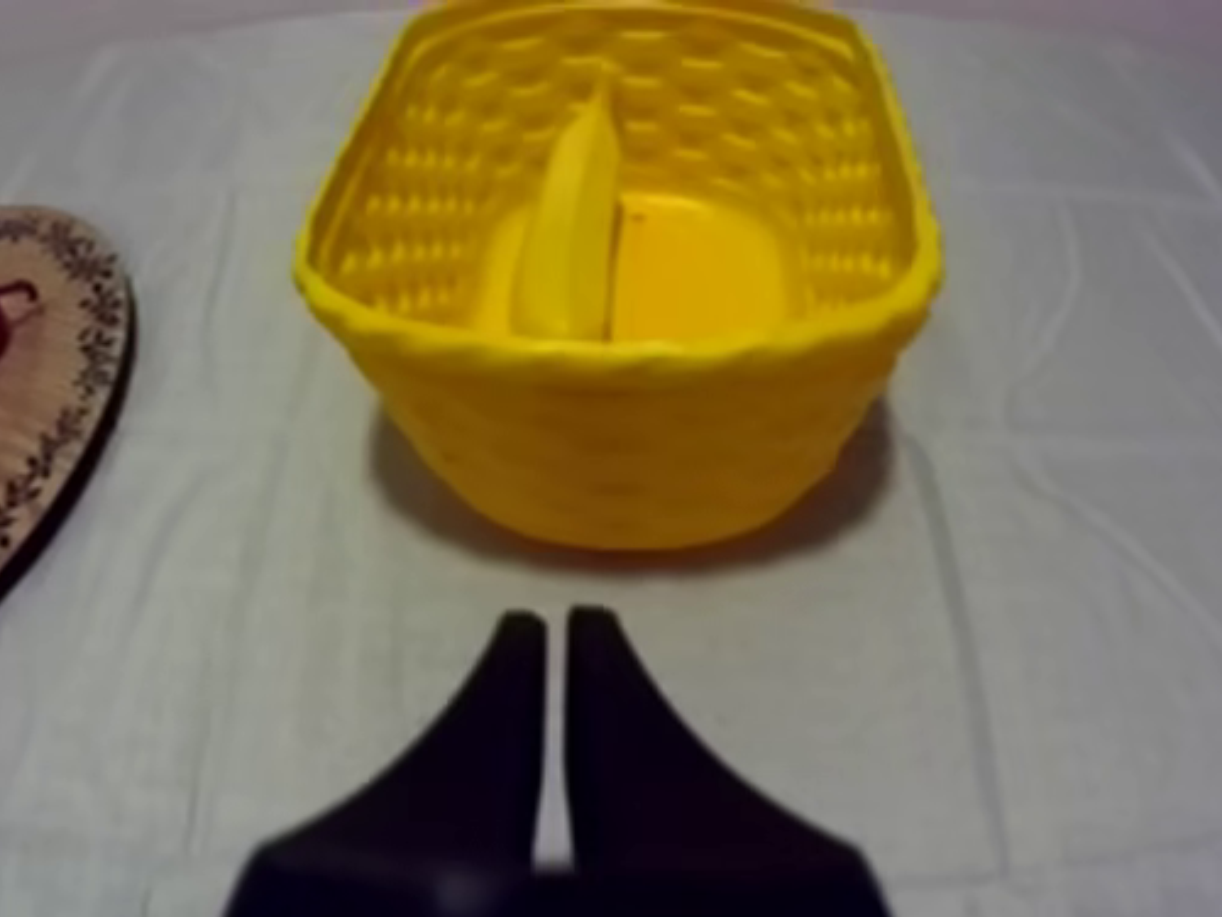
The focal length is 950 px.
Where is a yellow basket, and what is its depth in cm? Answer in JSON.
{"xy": [626, 453], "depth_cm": 25.0}
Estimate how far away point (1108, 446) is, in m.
0.337
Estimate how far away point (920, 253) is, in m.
0.240
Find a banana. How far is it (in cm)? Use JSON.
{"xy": [568, 218], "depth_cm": 36.6}
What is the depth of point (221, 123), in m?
0.500
